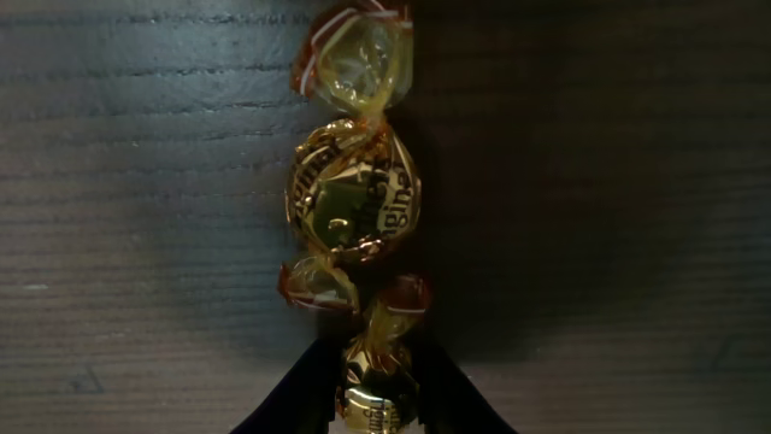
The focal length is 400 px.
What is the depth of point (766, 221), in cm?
8.2
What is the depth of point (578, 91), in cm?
6.8
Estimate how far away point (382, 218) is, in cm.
6.5
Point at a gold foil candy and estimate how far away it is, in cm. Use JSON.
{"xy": [378, 392], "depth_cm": 8.2}
